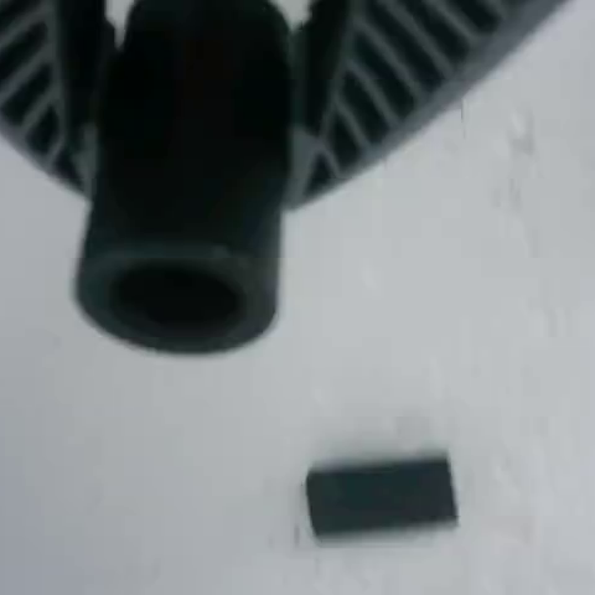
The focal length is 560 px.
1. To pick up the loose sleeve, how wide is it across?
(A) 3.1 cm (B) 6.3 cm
A
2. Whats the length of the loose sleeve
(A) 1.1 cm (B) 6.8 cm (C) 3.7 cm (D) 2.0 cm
B
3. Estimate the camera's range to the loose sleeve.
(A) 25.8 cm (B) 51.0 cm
A
